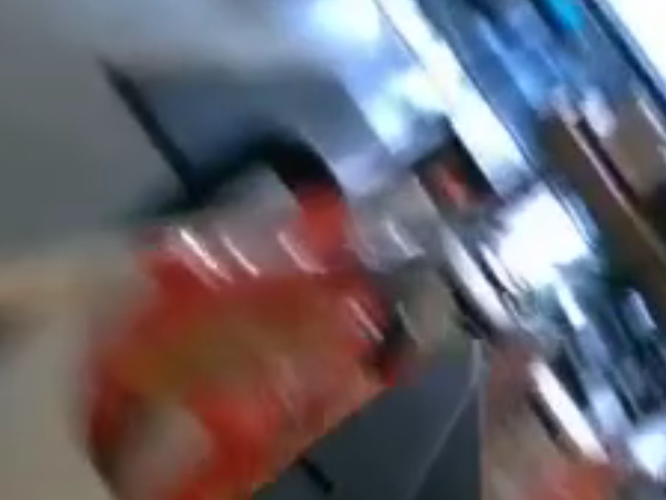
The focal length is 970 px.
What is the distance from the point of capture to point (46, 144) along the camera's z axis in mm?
2097

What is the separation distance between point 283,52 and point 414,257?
3.048m

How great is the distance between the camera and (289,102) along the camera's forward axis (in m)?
3.203

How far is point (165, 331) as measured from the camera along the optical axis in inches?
11.83

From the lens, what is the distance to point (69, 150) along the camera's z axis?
2.144 m

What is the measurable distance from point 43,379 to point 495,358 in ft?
0.754

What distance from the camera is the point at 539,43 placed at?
147.52 inches

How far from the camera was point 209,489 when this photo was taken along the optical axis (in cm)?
28.9

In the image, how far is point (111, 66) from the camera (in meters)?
2.490

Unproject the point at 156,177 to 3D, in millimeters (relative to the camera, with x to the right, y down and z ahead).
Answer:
(-391, -171, 2339)

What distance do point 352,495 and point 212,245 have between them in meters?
0.242

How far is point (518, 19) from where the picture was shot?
3.782 metres

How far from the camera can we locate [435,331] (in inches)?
18.15

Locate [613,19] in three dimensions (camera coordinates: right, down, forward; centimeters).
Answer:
(109.2, -89.8, 359.2)

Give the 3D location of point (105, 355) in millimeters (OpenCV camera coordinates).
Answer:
(-64, 31, 301)
